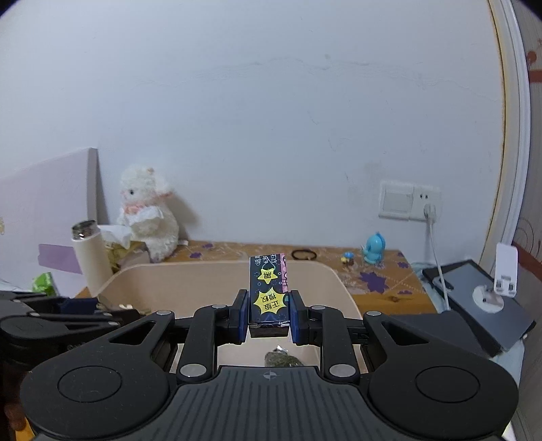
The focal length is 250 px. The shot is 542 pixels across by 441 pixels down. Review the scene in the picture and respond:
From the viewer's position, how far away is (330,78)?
0.470m

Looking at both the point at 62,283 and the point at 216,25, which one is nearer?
the point at 216,25

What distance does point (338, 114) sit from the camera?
0.503m

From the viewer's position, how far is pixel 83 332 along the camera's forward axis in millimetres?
112

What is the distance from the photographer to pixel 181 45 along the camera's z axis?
0.460 metres

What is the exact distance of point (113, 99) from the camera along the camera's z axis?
0.527m

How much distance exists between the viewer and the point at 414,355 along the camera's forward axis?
58mm

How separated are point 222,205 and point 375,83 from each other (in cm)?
47.6

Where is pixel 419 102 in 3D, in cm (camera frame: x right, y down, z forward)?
(35.5, -31.8, 45.6)

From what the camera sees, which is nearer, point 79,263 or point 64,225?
point 79,263

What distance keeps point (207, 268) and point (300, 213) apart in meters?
0.337

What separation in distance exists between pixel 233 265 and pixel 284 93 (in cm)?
40.1

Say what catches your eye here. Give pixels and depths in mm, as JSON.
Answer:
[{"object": "bin", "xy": [325, 271], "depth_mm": 317}, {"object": "tablet", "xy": [461, 283], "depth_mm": 493}, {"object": "dark box", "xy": [268, 292], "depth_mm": 129}]

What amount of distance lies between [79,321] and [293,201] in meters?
0.530

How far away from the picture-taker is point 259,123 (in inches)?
21.00

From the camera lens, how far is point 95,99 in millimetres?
527

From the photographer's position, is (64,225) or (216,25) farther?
(64,225)

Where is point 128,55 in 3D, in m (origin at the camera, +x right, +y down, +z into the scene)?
(-0.382, -0.493, 0.471)
